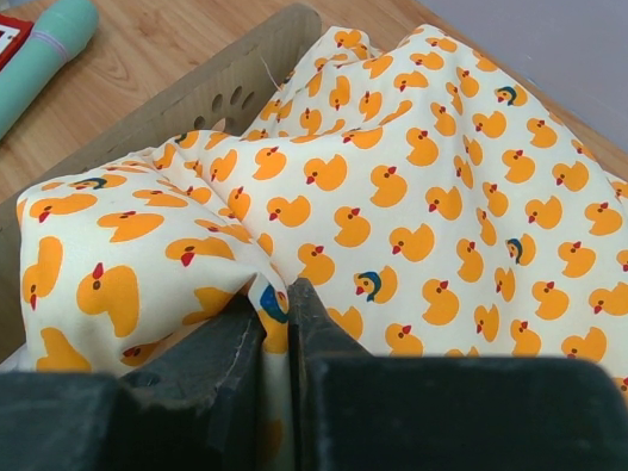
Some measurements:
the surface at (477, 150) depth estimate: 250 mm
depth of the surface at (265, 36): 311 mm
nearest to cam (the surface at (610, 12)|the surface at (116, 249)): the surface at (116, 249)
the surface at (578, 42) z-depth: 481 mm
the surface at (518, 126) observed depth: 252 mm
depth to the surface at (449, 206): 211 mm
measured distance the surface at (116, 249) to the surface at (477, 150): 191 mm
